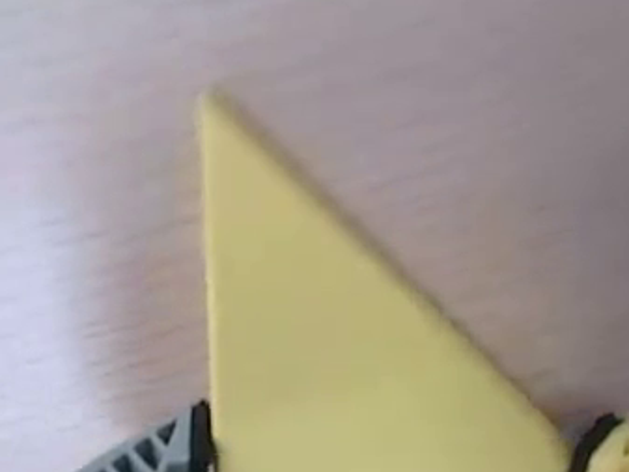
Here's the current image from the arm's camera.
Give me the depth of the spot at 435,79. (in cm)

about 10.3 cm

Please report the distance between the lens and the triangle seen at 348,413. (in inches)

about 4.7 in

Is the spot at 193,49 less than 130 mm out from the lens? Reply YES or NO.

YES

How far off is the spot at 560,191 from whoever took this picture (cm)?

about 10.9 cm

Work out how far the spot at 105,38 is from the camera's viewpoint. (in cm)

about 9.7 cm

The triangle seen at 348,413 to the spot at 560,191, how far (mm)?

about 41 mm

